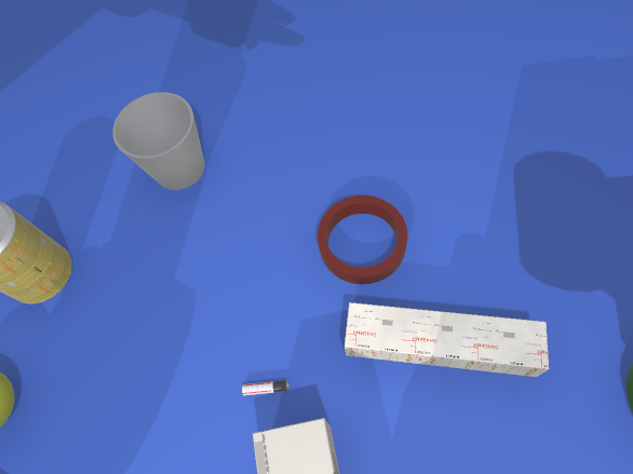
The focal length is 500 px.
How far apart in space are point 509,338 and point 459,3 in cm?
48.6

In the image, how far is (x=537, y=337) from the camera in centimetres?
45.0

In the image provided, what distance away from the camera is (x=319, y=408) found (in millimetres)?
478

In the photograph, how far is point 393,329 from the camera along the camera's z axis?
0.465 metres

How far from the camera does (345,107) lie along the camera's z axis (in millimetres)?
636

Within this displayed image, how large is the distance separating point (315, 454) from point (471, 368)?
0.580 ft

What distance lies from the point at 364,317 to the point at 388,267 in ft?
0.213

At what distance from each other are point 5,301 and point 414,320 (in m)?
0.451

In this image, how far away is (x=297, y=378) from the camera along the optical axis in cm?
49.3

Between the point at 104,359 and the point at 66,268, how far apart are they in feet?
0.376

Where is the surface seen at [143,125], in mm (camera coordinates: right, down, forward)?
(-202, -130, 582)

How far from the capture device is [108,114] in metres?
0.669

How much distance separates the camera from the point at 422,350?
455 mm

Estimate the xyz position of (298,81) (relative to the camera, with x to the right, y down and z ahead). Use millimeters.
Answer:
(-23, -207, 663)

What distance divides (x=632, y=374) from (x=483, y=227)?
19.5cm

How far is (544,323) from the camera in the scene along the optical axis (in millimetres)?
455

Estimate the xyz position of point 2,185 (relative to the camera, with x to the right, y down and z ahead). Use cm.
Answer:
(-39.9, -6.6, 63.4)

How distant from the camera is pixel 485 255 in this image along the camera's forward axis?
53.0 centimetres
